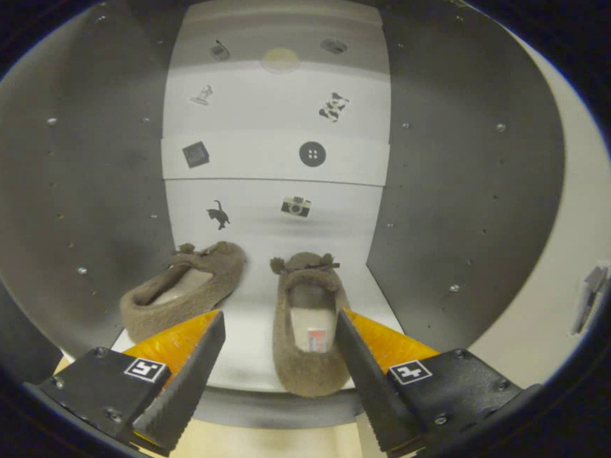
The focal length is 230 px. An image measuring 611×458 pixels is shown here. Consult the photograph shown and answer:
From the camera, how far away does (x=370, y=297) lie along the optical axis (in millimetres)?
319

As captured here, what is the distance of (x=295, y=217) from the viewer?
0.36 m

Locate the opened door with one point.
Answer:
(569, 266)

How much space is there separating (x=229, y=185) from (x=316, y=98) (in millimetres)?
200

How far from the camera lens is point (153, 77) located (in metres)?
0.20

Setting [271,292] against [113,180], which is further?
[271,292]

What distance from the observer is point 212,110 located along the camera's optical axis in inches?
10.80

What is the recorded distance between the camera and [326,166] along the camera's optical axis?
1.083 feet

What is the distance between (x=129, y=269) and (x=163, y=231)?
0.11 m

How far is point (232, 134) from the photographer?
0.29 metres

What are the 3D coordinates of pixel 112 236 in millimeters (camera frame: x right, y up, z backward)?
(-212, -9, -190)

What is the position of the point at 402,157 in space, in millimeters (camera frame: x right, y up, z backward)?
(135, 112, -284)

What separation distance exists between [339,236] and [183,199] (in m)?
0.26

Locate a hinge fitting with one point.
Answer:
[590,294]

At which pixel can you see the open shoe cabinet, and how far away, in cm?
[274,111], 28.8 cm

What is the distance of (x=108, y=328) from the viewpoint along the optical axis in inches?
6.23

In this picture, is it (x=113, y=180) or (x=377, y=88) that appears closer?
(x=113, y=180)

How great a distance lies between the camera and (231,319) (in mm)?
246

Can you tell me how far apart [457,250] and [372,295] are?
177mm

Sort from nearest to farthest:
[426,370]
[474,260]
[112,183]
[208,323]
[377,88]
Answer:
[426,370]
[208,323]
[474,260]
[112,183]
[377,88]
